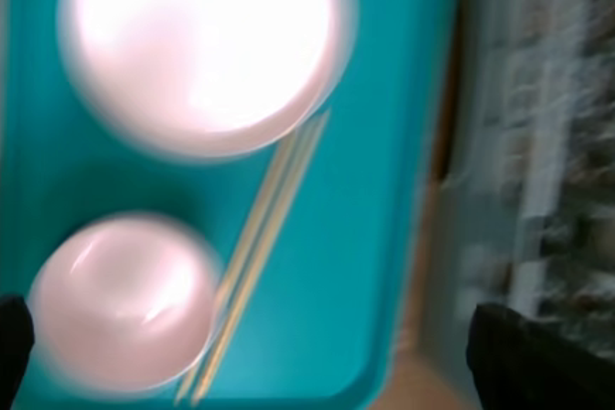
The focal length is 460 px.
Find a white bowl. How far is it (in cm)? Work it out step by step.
Pixel: (208, 2)
Opposite edges: (60, 29), (355, 29)
Apparent size = 355 - 60 = 295 px
True size ≈ 20.9 cm
Depth = focal length · true size / apparent size = 460 · 20.9 / 295 = 32.6 cm
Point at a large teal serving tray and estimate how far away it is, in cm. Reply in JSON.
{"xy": [308, 355], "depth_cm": 37.5}
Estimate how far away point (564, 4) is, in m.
0.258
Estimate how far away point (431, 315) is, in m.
0.367
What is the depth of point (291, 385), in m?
0.376
